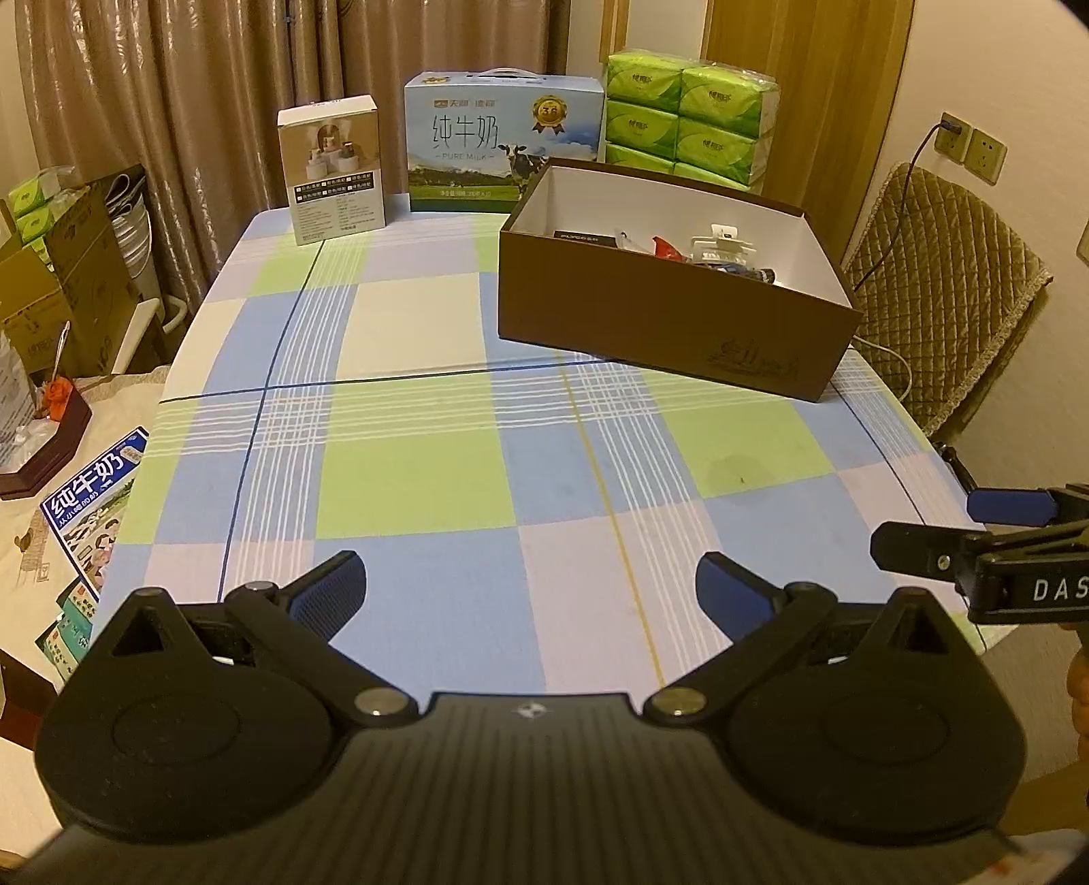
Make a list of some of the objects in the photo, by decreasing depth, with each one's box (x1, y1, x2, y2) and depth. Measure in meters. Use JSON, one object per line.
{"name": "white plastic object", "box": [111, 299, 162, 375], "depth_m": 1.096}
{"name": "green tissue pack", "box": [605, 142, 674, 174], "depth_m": 0.767}
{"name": "green tissue pack", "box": [673, 162, 762, 193], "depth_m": 0.713}
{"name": "green tissue pack", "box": [606, 100, 679, 159], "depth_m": 0.692}
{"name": "green tissue pack", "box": [675, 117, 770, 185], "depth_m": 0.635}
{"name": "green tissue pack", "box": [606, 50, 691, 113], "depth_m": 0.635}
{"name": "blue milk carton box", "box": [405, 69, 604, 212], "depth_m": 0.621}
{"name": "green tissue pack", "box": [679, 65, 779, 139], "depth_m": 0.569}
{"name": "white brown product box", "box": [278, 95, 385, 245], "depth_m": 0.546}
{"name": "brown open box", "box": [498, 159, 861, 400], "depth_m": 0.422}

